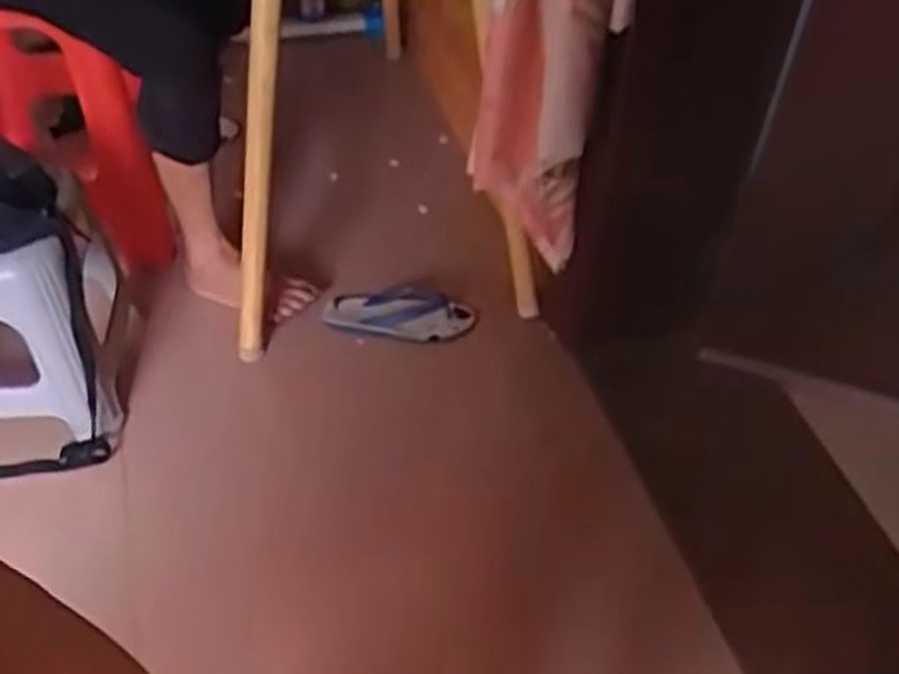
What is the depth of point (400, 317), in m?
1.543
